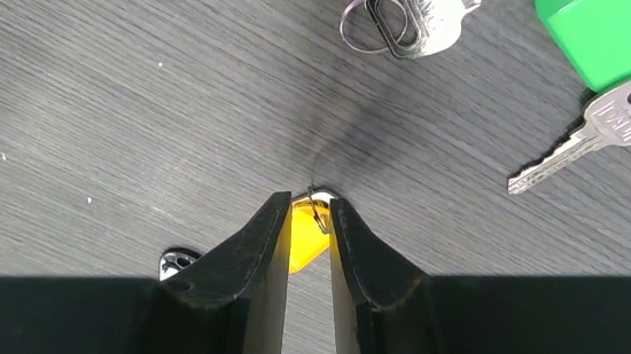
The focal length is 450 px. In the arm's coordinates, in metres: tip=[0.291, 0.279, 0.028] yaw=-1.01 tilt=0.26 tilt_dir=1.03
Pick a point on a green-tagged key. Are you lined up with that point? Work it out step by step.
Green-tagged key: pixel (601, 7)
Where the gripper would land: (312, 179)
Error right in the image ≈ 0.070 m
Error up in the image ≈ 0.068 m
Image right, in the arm's axes = (cos(yaw), sin(yaw)) = (cos(-1.01), sin(-1.01)) = (0.532, -0.847)
Image up, in the arm's axes = (-sin(yaw), cos(yaw)) = (0.847, 0.532)
Move = error right · image right + error up · image up = 0.070 · (0.532, -0.847) + 0.068 · (0.847, 0.532) = (0.095, -0.023) m
New position = tip + move = (0.291, 0.279) + (0.095, -0.023) = (0.386, 0.256) m
Length of the move = √(0.095² + (-0.023)²) = 0.098 m
Lined up (within 0.02 m)? 0.098 ≥ 0.02, so no
